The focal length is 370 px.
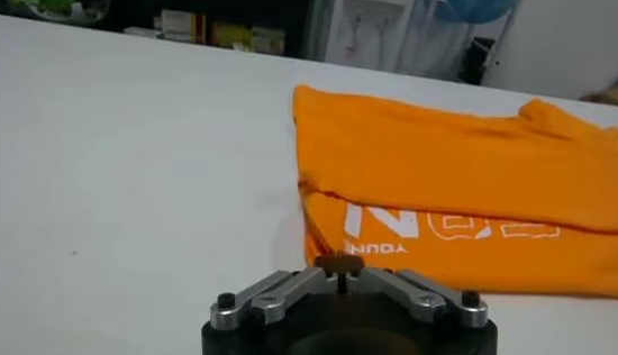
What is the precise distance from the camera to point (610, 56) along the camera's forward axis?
189.9cm

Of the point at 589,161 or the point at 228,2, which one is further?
the point at 228,2

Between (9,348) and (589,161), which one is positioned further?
(589,161)

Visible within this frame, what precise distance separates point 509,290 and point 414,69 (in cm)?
176.8

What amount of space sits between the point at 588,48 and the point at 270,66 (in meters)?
2.066

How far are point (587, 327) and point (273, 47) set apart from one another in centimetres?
157.0

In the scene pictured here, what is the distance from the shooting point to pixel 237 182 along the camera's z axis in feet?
0.991

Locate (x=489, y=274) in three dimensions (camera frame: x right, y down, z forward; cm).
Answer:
(12.4, 6.7, 25.2)

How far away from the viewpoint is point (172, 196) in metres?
0.277

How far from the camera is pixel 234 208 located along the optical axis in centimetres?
27.6

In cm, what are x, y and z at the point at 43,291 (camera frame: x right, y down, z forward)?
(-14.1, 6.1, 19.9)

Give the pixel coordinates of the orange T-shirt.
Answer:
(484, 174)

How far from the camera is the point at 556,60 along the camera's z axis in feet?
6.180

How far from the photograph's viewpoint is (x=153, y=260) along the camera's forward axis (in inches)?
8.92

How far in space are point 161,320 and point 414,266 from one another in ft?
0.518

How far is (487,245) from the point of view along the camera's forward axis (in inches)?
10.96

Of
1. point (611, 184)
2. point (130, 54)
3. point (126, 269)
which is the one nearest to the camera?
point (126, 269)

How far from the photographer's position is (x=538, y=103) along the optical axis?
554 mm
